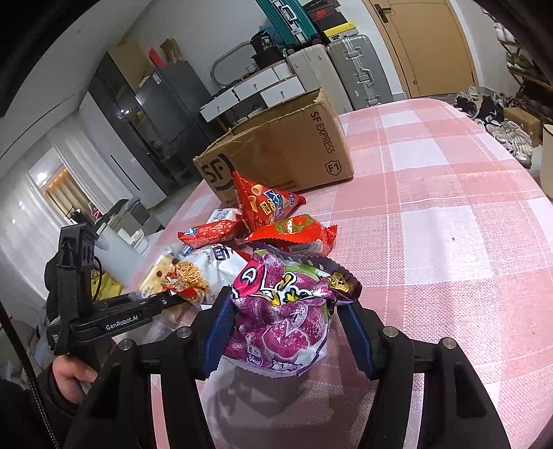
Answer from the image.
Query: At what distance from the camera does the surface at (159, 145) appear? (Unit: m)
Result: About 2.454 metres.
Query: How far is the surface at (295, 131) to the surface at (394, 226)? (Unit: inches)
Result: I'd say 6.3 inches.
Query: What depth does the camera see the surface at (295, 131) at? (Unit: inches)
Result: It's roughly 9.3 inches from the lens.
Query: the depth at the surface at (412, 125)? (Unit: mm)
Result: About 300 millimetres.
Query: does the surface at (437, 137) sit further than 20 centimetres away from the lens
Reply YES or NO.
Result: YES
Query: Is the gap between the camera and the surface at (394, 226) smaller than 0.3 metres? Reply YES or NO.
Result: YES
